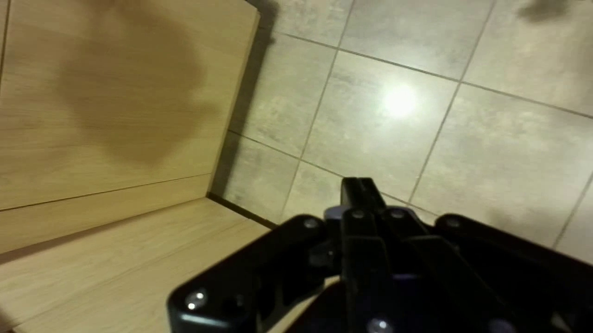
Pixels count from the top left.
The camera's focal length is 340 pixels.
In the real scene, point x=279, y=299 and point x=232, y=168 are separated by 111 centimetres, point to point.
Point x=553, y=153 has a depth from the camera of 83 centimetres.
In the real scene, point x=508, y=82 and point x=515, y=116 are separated by 9 centimetres, point to point.
Depth-wise, of point x=279, y=299 and point x=232, y=168, the nearer is point x=279, y=299.
Measured from the camera, point x=247, y=126 sits behind point x=515, y=116 by 30 centimetres.
From the lens, point x=508, y=82 is about 85 centimetres away.
The camera depth at point x=304, y=209 is 109 centimetres.
